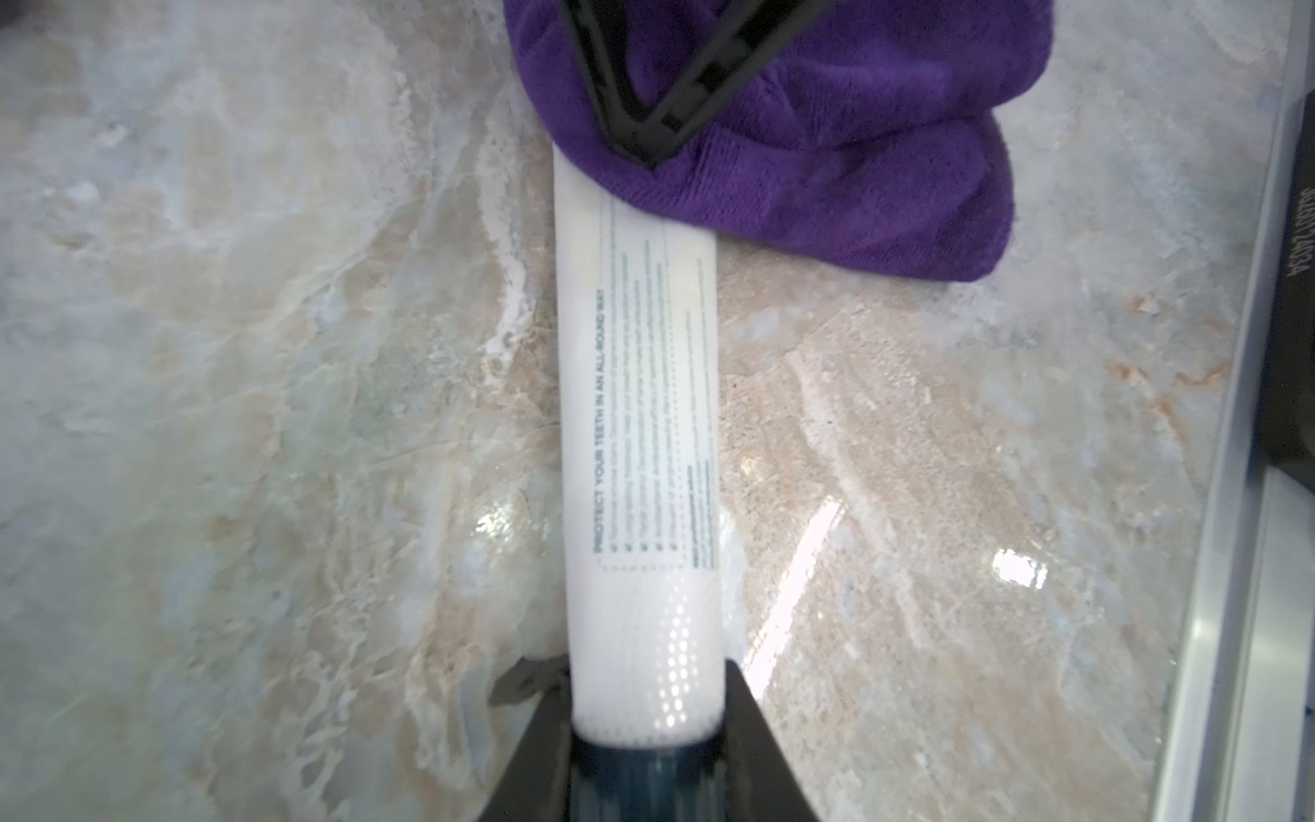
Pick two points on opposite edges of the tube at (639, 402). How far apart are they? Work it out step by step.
Physical size: about 10.5 cm
Edges: (634, 208), (650, 747)
Apparent size = sqrt((650 - 634)^2 + (747 - 208)^2) = 539 px
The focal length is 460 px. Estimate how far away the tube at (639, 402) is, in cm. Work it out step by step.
Distance = focal length * physical size / apparent size = 460 * 10.5 / 539 = 9.0 cm
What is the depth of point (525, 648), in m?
0.099
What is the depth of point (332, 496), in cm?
10.0
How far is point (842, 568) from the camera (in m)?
0.117
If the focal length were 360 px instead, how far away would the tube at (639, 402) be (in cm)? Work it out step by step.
Distance = focal length * physical size / apparent size = 360 * 10.5 / 539 = 7.0 cm
